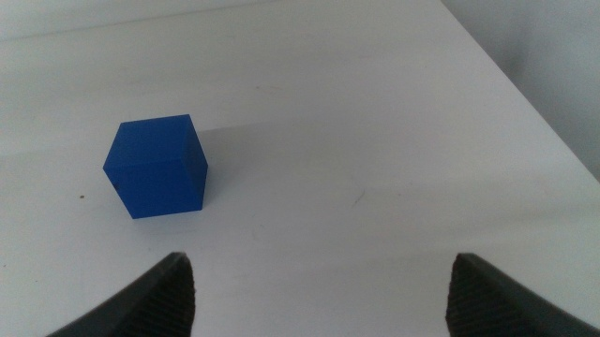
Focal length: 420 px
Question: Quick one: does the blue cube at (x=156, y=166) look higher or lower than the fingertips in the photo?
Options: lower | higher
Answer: higher

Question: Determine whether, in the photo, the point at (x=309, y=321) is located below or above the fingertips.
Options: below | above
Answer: below

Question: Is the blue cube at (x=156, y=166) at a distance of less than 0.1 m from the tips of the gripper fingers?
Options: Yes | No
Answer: No

